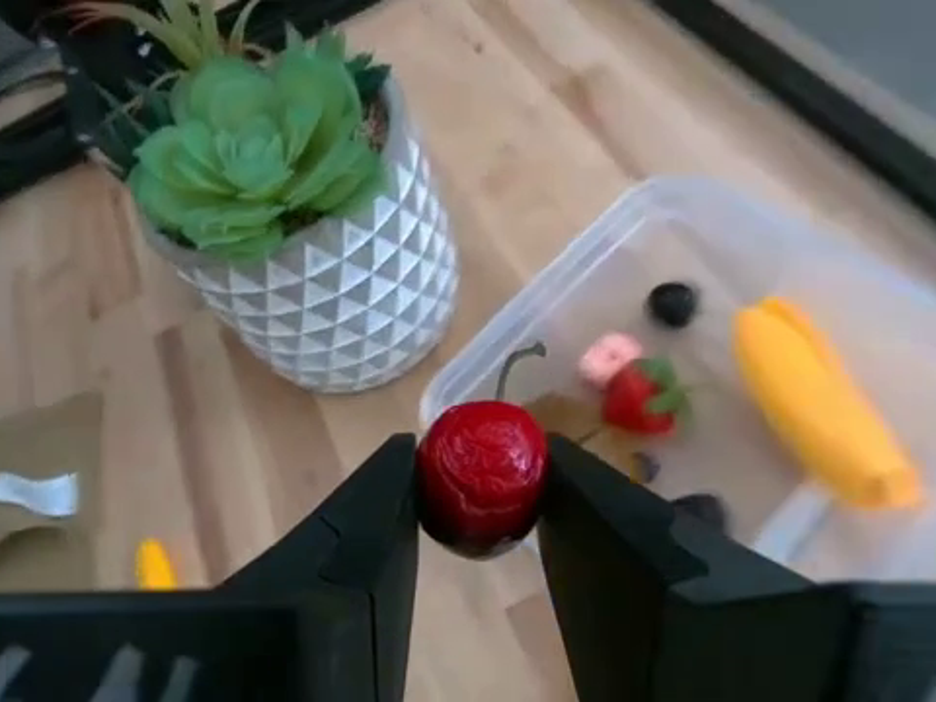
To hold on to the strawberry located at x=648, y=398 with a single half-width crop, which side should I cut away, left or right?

Left.

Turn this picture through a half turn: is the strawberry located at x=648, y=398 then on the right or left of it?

Left.

